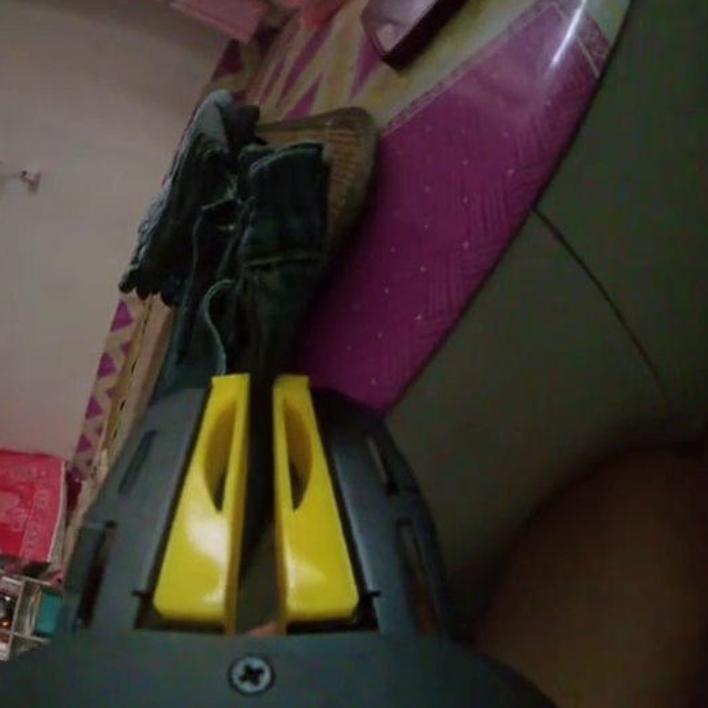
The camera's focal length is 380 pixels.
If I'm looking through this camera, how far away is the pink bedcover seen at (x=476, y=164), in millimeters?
Around 231 millimeters
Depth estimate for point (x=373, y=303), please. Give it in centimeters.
Around 27.0 centimeters
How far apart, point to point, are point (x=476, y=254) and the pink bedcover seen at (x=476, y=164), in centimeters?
Around 6.7 centimeters
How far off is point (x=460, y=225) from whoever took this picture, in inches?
Around 9.0 inches
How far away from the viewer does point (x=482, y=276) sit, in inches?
Around 8.3 inches
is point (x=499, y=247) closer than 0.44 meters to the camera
Yes
